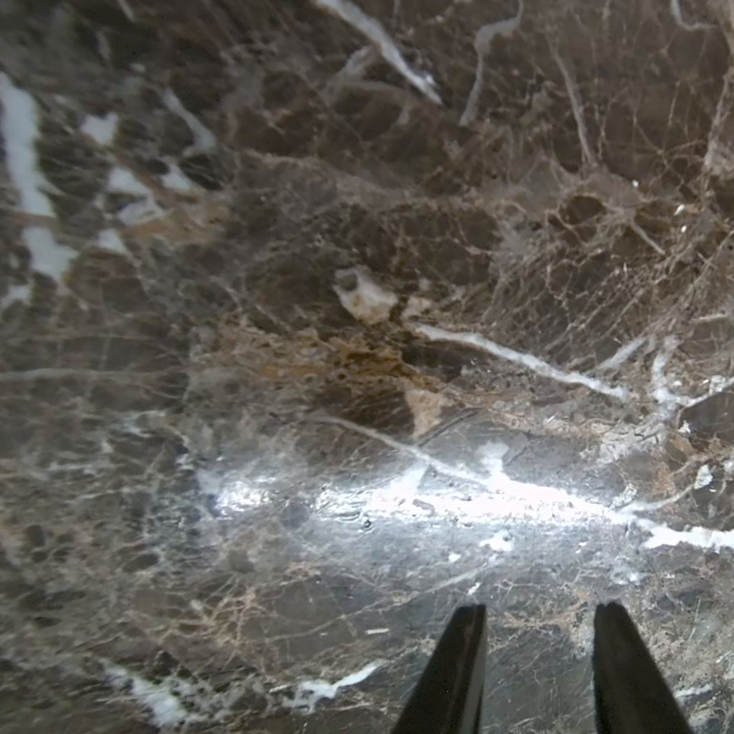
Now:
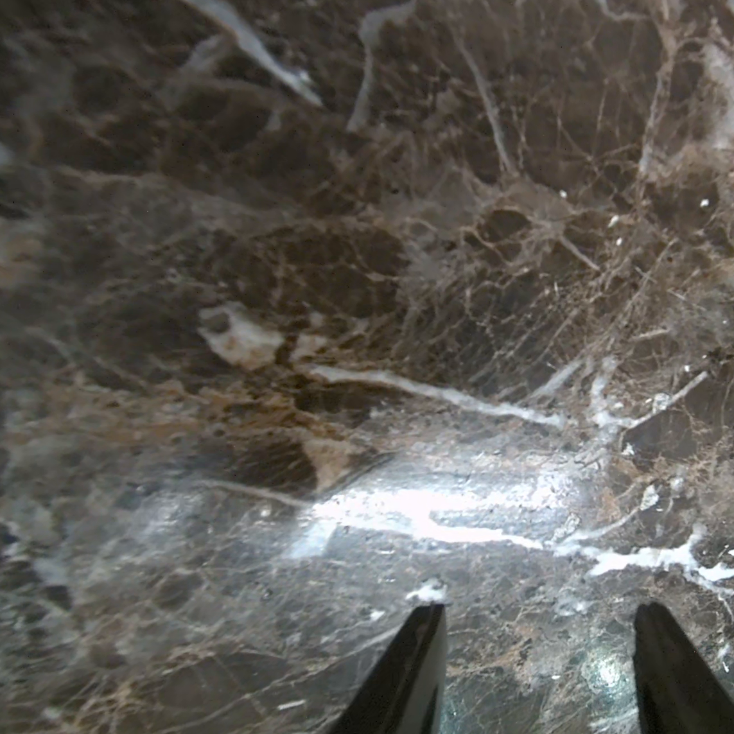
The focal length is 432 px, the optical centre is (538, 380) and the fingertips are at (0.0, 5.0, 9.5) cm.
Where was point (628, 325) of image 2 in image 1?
[689, 307]
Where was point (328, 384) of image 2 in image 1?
[429, 342]
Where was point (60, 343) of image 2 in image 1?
[233, 291]
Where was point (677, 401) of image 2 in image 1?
[733, 384]
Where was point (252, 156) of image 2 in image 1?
[385, 144]
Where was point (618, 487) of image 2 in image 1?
[673, 463]
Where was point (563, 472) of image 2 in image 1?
[623, 443]
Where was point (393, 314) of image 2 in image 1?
[486, 284]
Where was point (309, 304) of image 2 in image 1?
[419, 270]
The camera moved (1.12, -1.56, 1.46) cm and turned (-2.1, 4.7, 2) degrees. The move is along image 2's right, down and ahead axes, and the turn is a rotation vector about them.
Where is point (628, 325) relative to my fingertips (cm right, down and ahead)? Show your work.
Match in image 1: (689, 307)
Lens distortion: small
Corrected for the turn = (689, 307) rotated by (2.1, -4.7, -2) degrees = (648, 288)
Shift in y = 288 - 325 = -37 px
Pixels from centre = 288 - 380 = -92 px
Depth = (focal length · move down - pixels from centre · move ahead) / shift = (432 · (-1.56) - (-92) · 1.46) / (-37) = (-673.92 - (-134.32)) / (-37) = -539.6 / (-37) = 14.6 cm
Right of the camera = (x - centre x) · depth / focal length = (628 - 538) · 14.6 / 432 = 3.0 cm
Down from the camera = (y - centre y) · depth / focal length = (325 - 380) · 14.6 / 432 = -1.9 cm
From the fingertips = (right, down, depth) - fingertips = (3.0, -1.9, 14.6) - (0.0, 5.0, 9.5) = (3.0, -6.9, 5.1) cm
Between the fingers? no
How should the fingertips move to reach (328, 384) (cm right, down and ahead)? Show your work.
Match in image 1: (429, 342)
Lens distortion: small
Corrected for the turn = (429, 342) rotated by (2.1, -4.7, -2) degrees = (388, 329)
Shift in x = 388 - 328 = 60 px
Pixels from centre = 388 - 538 = -150 px
Depth = (focal length · move right - pixels from centre · move ahead) / shift = (432 · 1.12 - (-150) · 1.46) / 60 = (483.84 - (-219)) / 60 = 702.84 / 60 = 11.7 cm
Right of the camera = (x - centre x) · depth / focal length = (328 - 538) · 11.7 / 432 = -5.7 cm
Down from the camera = (y - centre y) · depth / focal length = (384 - 380) · 11.7 / 432 = 0.1 cm
From the fingertips = (right, down, depth) - fingertips = (-5.7, 0.1, 11.7) - (0.0, 5.0, 9.5) = (-5.7, -4.9, 2.2) cm
Between the fingers? no
